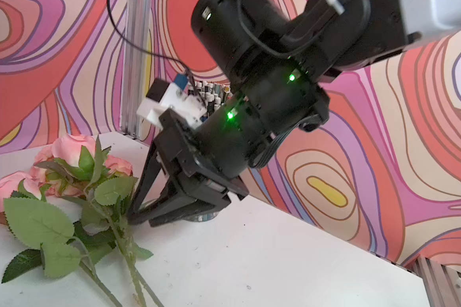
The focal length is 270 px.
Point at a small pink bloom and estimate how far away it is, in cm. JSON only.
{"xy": [66, 147], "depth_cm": 33.3}
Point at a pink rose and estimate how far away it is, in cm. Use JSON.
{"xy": [3, 189], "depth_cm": 31.3}
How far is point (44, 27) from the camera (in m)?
0.461
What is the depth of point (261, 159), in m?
0.245
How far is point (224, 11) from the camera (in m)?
0.224
